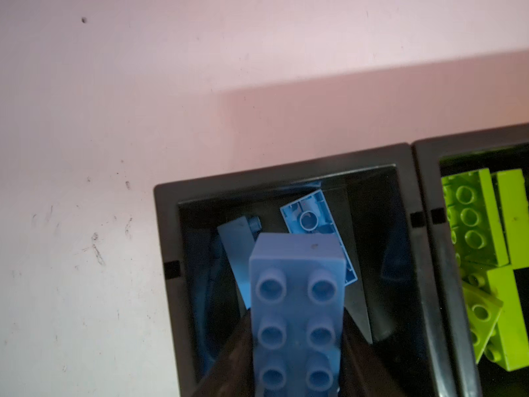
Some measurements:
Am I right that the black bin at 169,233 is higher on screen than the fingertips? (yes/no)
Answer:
Yes.
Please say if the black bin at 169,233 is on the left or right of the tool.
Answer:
From what I can see, left.
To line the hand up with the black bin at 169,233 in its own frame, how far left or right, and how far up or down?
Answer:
You'd move 54 mm to the left and 30 mm up.
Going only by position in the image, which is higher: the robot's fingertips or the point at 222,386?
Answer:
The robot's fingertips are higher in the image.
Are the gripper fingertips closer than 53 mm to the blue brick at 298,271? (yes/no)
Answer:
Yes.
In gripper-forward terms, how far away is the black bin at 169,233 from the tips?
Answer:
Approximately 18 mm.
